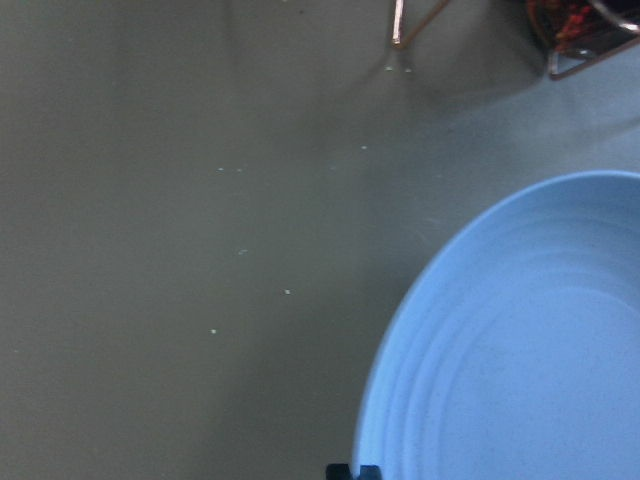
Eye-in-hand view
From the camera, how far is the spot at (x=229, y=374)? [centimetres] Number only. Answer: 21.1
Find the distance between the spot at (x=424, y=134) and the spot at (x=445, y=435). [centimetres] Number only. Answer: 14.2
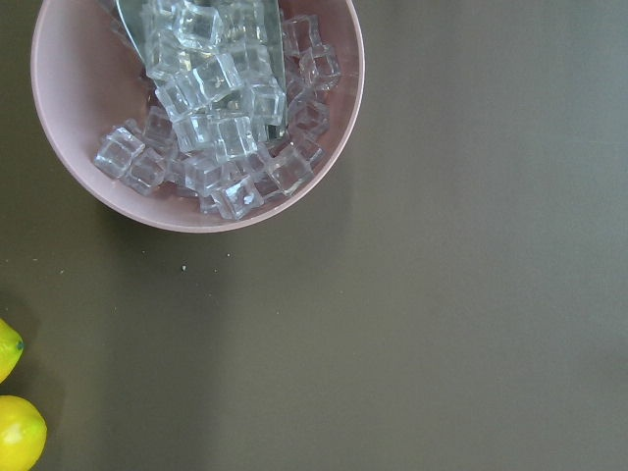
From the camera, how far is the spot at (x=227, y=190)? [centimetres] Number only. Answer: 28.8
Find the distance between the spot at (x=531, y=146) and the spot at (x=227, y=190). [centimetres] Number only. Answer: 24.8
